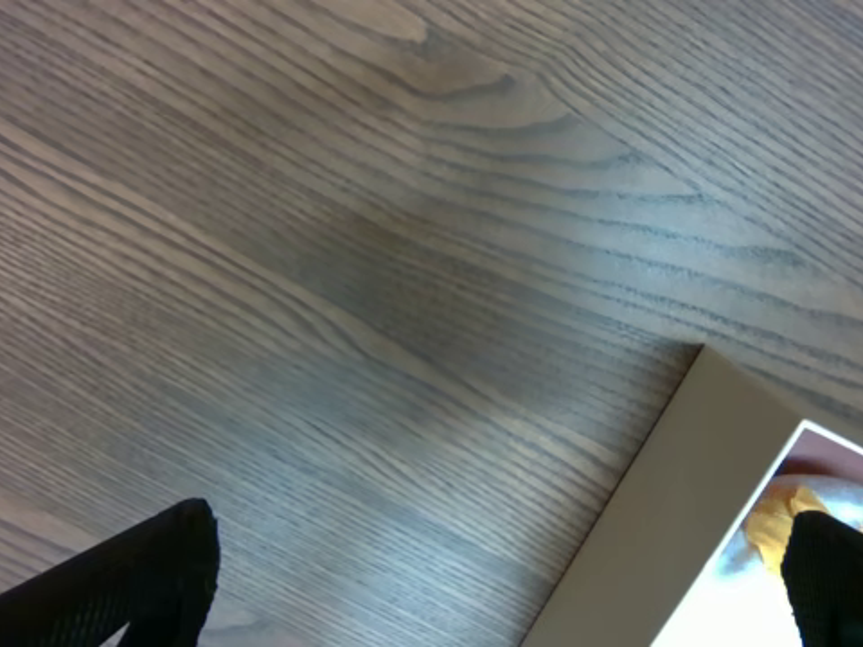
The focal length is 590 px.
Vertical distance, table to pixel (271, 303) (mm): 0
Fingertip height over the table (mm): 168
